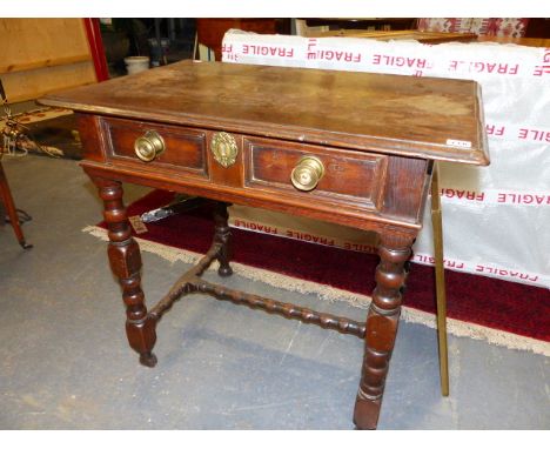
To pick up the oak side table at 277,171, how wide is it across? 85.8 cm
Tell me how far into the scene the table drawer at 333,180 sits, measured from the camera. 124.9 cm
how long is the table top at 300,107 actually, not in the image 96.5 cm
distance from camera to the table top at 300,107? 132.9 cm
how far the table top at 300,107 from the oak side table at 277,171 15.1 cm
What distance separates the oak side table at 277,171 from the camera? 129.2 cm
